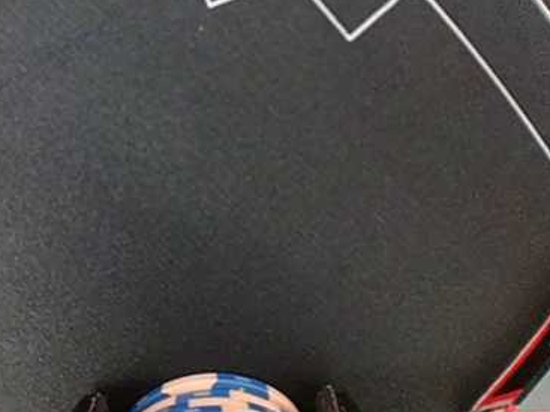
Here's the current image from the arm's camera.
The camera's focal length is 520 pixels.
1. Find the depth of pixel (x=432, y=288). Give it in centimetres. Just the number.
9.9
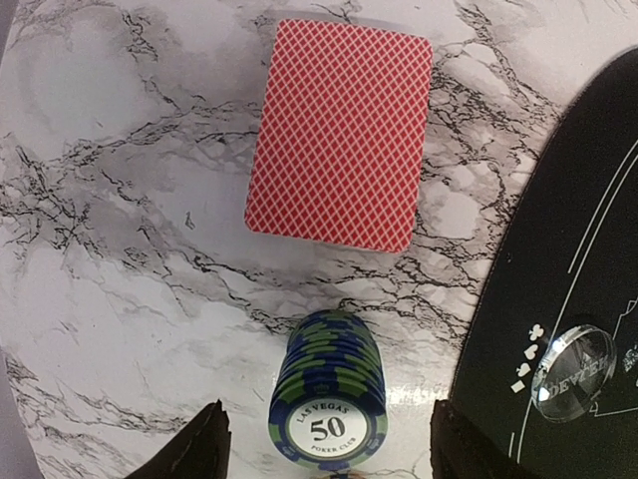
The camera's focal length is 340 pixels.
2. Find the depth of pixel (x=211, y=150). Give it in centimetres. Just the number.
14.2
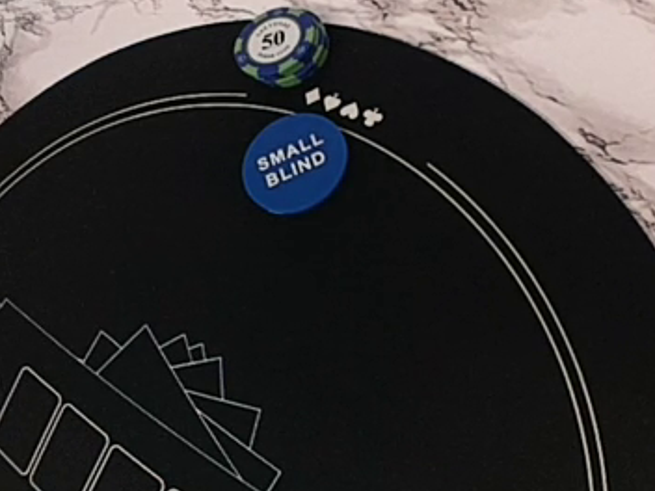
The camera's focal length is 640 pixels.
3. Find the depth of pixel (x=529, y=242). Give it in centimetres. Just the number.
23.8
